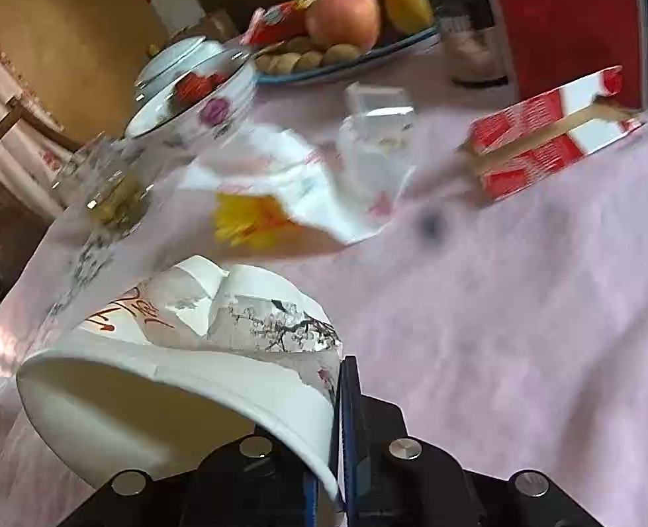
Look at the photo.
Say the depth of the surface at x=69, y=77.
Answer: About 156.9 cm from the camera.
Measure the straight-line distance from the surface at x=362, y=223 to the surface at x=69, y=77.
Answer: 205.1 cm
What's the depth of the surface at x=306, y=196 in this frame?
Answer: Maybe 21.4 cm.
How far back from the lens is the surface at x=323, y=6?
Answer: About 35.7 cm.
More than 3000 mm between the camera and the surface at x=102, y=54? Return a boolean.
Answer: false
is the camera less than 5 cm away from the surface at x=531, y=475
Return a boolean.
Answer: false
